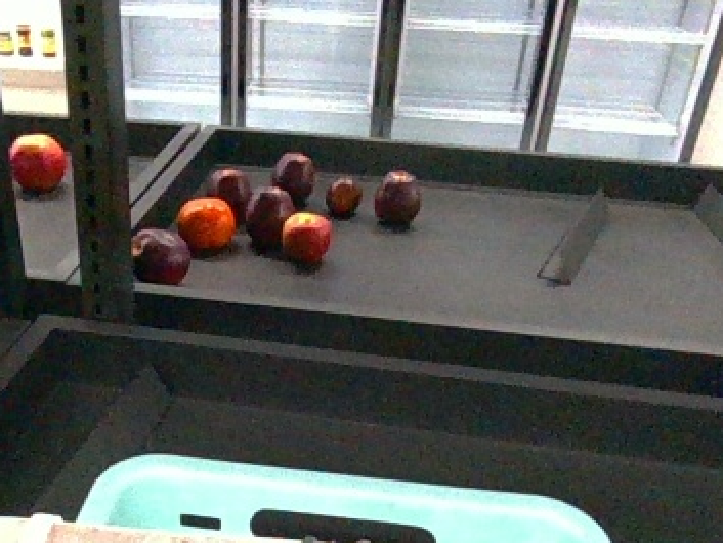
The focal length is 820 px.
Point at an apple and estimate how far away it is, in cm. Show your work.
Location: (308, 232)
Endpoints: (307, 214), (307, 265)
Size in the image = 265 − 214 = 51 px
True size ≈ 7.7 cm
Depth = focal length × true size / size in the image = 820 × 7.7 / 51 = 123.8 cm
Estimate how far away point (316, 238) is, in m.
1.22
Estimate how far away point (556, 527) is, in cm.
44.9
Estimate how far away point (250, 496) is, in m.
0.48
